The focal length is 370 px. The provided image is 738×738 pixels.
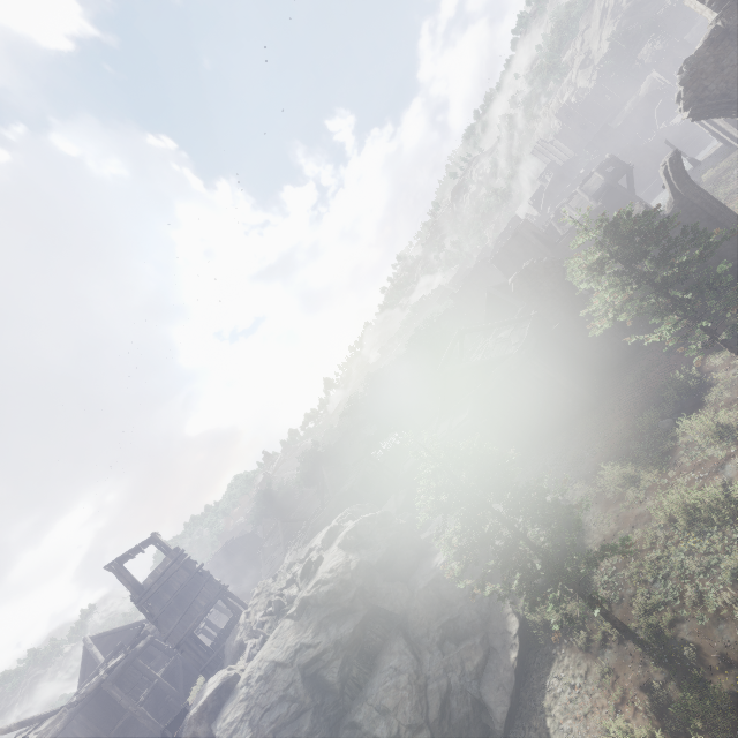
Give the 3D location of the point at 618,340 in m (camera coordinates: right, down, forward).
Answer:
(15.10, -1.71, 22.31)

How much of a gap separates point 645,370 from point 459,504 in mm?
16161

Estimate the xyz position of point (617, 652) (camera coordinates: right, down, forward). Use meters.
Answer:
(7.03, 8.01, 10.44)

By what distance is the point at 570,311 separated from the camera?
74.8 ft

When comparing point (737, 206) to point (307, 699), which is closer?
point (307, 699)

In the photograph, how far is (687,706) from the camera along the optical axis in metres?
8.32

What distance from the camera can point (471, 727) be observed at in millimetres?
11852

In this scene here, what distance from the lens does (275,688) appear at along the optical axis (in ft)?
45.0

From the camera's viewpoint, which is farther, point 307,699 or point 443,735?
point 307,699

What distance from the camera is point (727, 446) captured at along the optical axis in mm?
12500

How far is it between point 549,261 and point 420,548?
17.9 meters

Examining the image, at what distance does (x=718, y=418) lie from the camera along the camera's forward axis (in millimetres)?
13234

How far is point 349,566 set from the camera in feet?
51.8

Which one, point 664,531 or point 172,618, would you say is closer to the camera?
point 664,531

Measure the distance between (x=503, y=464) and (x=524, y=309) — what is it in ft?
68.2

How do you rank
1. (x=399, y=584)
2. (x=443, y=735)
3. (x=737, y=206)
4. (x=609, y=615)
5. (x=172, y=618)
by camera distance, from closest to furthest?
(x=609, y=615), (x=443, y=735), (x=399, y=584), (x=172, y=618), (x=737, y=206)

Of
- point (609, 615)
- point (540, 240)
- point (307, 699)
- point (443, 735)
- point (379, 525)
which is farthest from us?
point (540, 240)

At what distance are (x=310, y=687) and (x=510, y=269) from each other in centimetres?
4102

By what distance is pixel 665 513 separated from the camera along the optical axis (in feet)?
40.1

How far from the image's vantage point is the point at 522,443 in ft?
82.6

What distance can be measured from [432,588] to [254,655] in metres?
8.28

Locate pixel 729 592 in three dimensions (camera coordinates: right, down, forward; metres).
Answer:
(9.09, 5.63, 9.30)

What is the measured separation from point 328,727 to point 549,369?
64.0 ft
